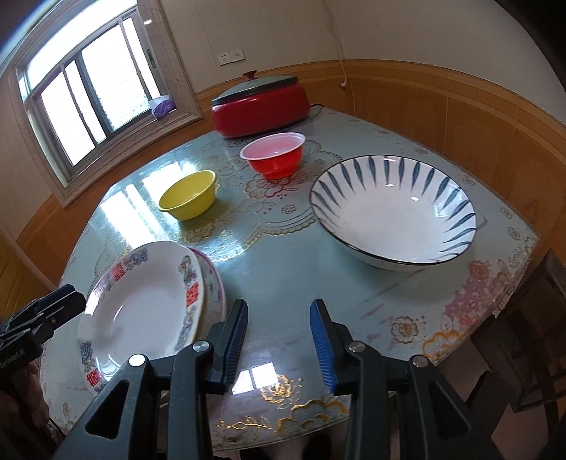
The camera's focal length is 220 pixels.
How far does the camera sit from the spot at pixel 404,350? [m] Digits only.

0.148

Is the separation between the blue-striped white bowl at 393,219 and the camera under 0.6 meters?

Yes

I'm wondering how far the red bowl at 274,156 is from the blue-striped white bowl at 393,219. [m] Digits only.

0.197

